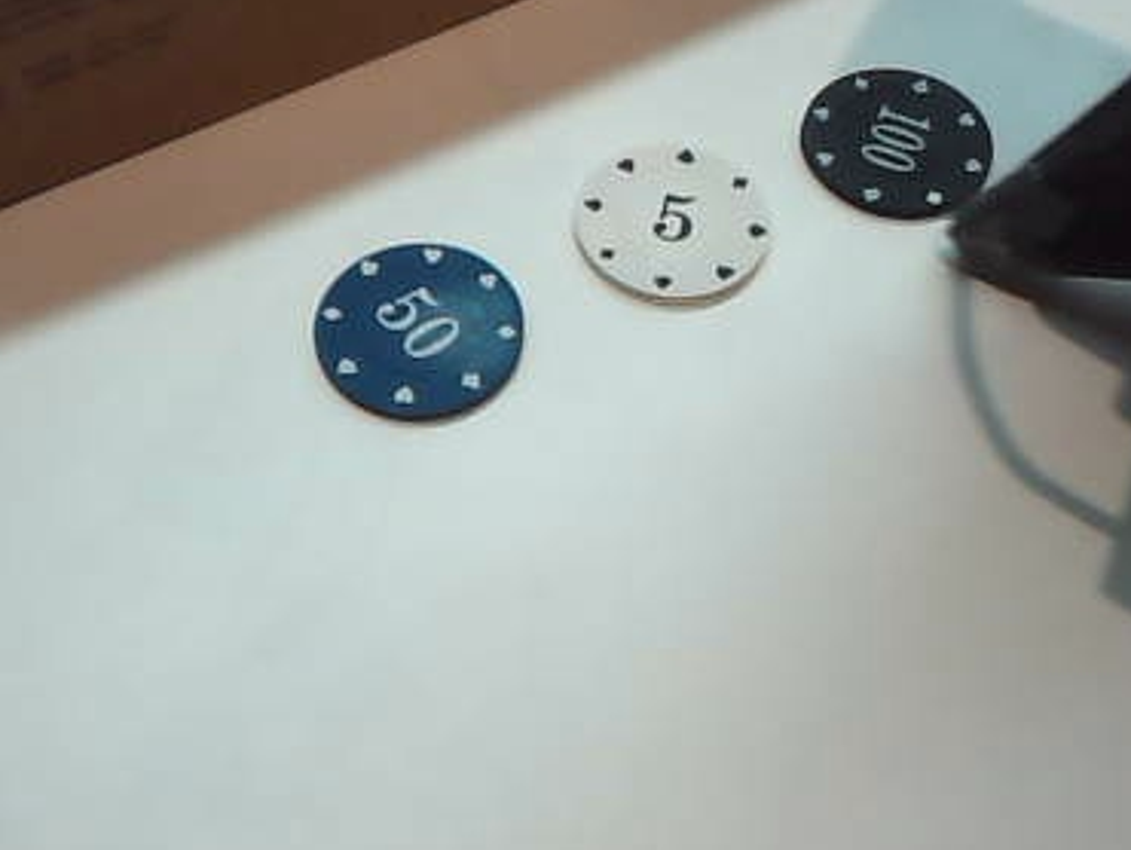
Were the wrist camera rolled upside down about its lens axis, would the black chip at (891, 139) show up to the right or left of the white chip at (674, 227)?
Left.
Should someone behind the camera, looking the same way, grab the black chip at (891, 139) with their right or left hand if they want to reach across their body?
Left.
